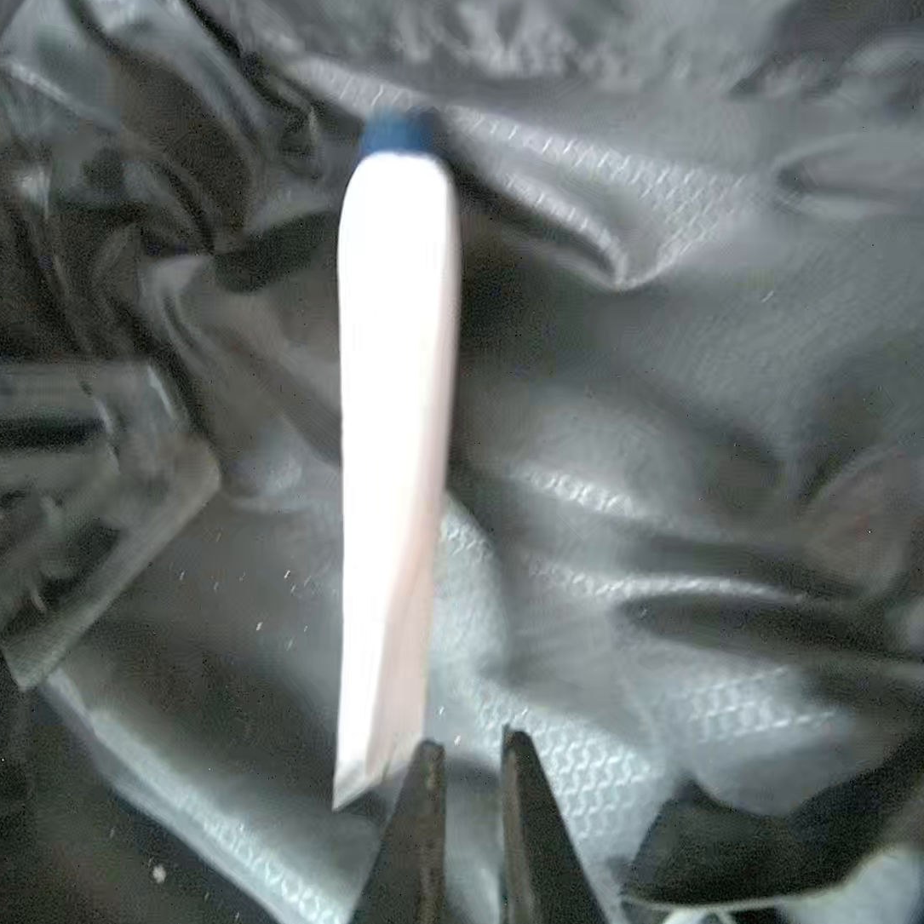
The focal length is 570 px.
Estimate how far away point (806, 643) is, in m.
0.124
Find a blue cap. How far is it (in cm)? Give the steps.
Pixel: (402, 131)
Edges: (361, 136), (431, 130)
Span in the image = √((431 − 361)² + (136 − 130)²) = 70 px
Actual span ≈ 2.3 cm
Distance = focal length × actual span / span in the image = 570 × 2.3 / 70 = 18.7 cm
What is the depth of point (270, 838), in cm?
17.1
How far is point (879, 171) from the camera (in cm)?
13.1
